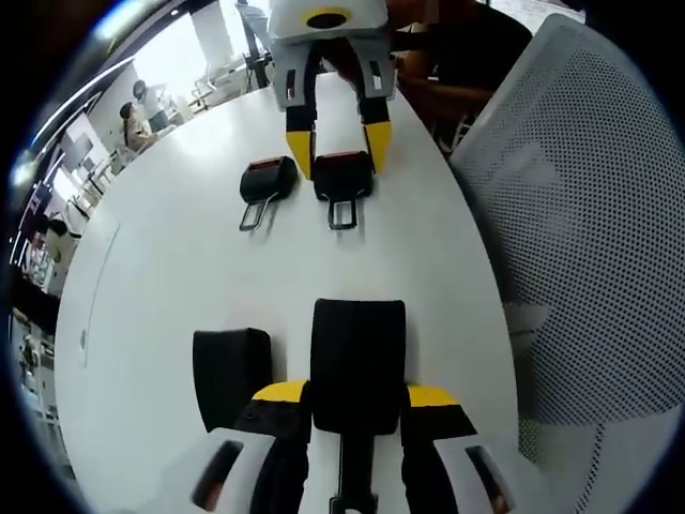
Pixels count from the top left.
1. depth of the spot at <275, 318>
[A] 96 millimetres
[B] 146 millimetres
[B] 146 millimetres
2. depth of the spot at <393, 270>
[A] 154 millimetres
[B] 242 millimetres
[A] 154 millimetres
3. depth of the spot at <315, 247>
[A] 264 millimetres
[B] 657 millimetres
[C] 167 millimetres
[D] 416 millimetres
[C] 167 millimetres
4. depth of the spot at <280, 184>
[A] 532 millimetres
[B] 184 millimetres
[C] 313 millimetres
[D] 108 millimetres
[B] 184 millimetres
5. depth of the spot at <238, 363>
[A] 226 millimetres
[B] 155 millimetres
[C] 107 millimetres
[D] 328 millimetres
[C] 107 millimetres
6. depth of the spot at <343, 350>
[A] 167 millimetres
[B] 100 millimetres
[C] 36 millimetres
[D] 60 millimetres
[B] 100 millimetres
